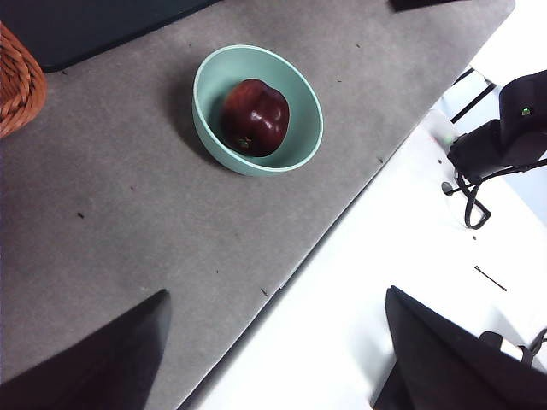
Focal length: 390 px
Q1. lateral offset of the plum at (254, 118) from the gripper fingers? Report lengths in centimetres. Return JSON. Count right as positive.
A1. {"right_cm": -2.3}

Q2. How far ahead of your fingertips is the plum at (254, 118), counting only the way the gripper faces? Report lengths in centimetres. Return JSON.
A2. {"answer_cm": 23.4}

